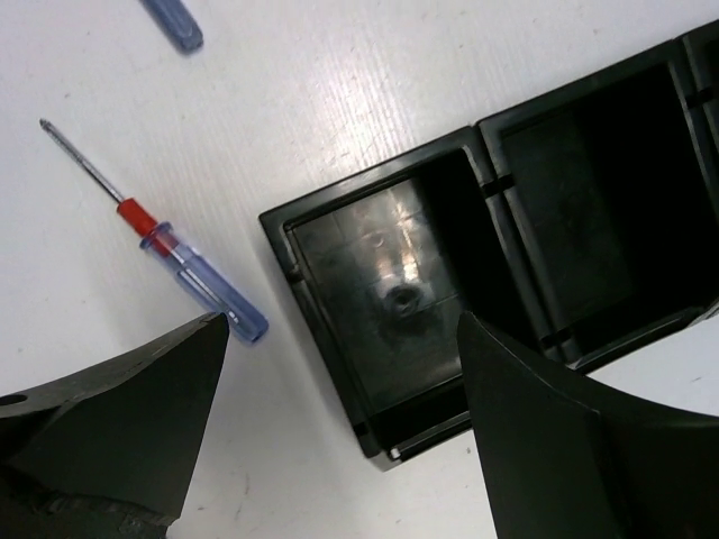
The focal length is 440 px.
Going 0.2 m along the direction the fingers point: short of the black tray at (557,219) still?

nope

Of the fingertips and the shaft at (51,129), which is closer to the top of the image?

The shaft at (51,129) is closer to the top edge than the fingertips.

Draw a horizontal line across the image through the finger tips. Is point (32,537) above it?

Nope.

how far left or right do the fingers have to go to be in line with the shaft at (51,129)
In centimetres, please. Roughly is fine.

From here, 19 cm left.

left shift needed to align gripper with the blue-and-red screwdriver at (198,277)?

yep

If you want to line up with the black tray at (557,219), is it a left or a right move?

Pretty sure it's right.

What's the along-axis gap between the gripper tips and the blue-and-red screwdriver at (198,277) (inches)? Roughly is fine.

4 in forward.

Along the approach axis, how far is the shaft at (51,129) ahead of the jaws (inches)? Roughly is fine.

About 6 in.

